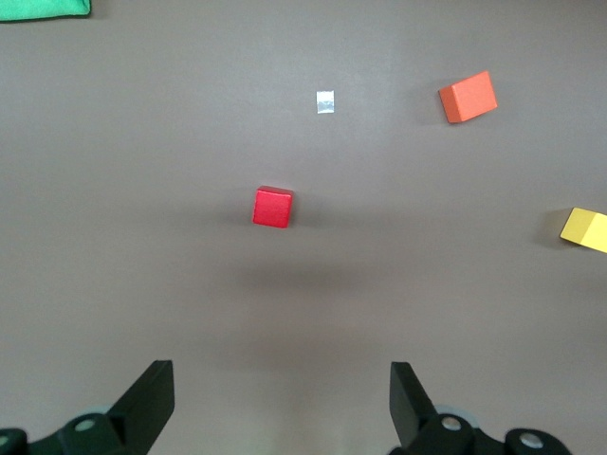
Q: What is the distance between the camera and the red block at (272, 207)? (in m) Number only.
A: 0.513
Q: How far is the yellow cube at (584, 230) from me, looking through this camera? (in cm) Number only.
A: 52.6
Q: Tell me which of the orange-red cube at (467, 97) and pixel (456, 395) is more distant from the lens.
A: pixel (456, 395)
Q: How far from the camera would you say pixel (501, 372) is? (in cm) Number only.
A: 62.9
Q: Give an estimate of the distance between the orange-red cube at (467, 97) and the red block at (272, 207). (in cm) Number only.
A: 29.5
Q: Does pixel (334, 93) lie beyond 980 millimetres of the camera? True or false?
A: False
